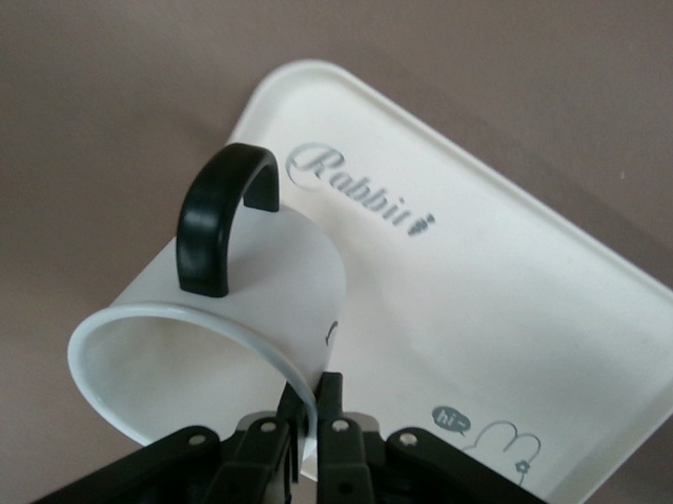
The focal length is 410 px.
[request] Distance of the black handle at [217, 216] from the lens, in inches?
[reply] 4.6in
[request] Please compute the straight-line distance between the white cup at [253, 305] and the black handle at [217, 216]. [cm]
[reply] 3.4cm
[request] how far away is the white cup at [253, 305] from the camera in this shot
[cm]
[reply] 13.5cm
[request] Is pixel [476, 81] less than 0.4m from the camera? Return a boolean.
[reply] true
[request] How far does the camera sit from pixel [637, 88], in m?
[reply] 0.209m
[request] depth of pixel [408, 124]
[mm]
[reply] 213mm
